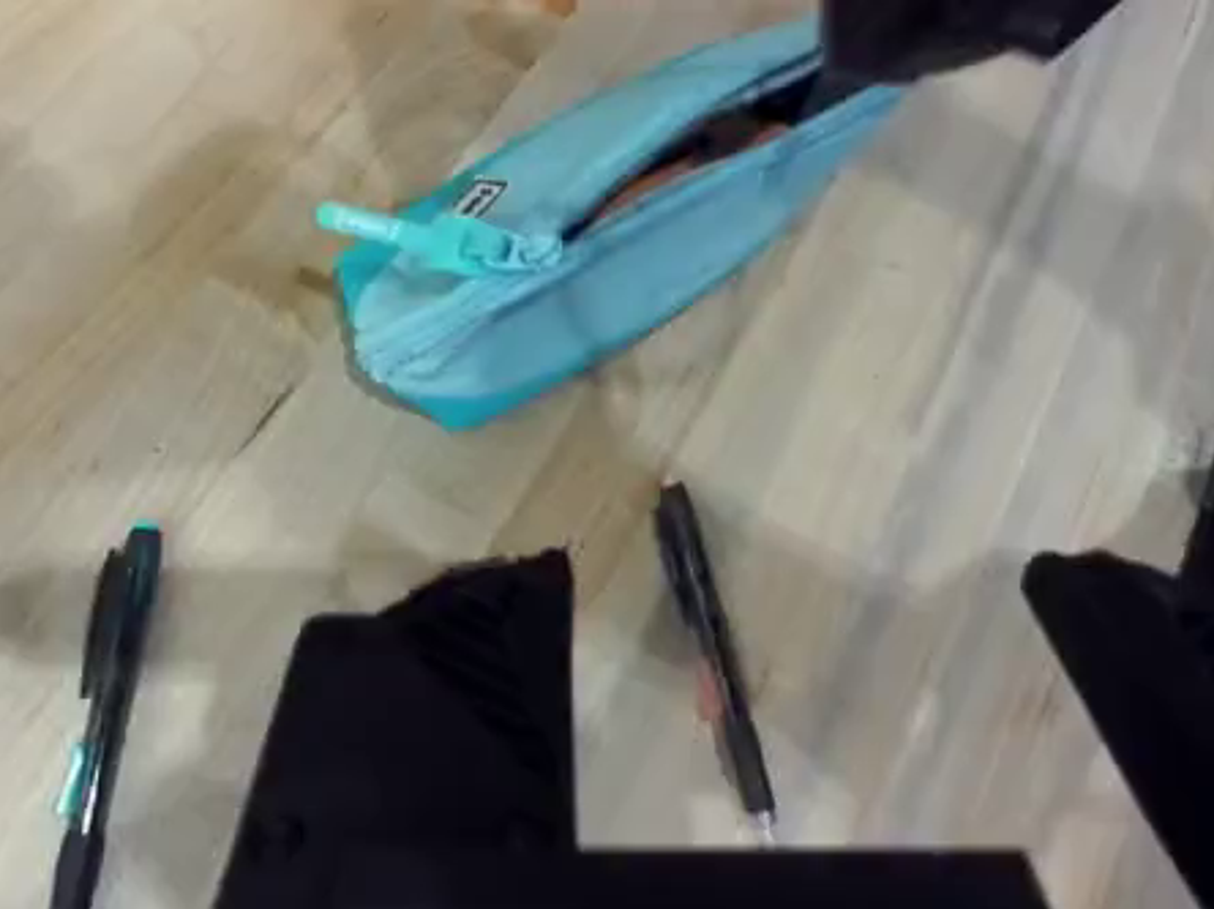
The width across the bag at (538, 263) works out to 8.2 cm.
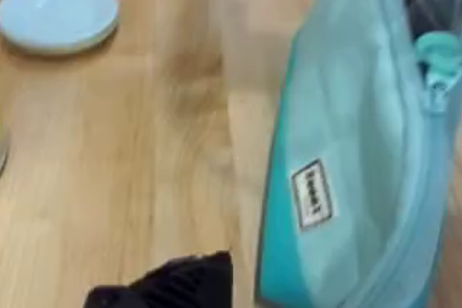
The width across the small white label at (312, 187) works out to 1.7 cm.
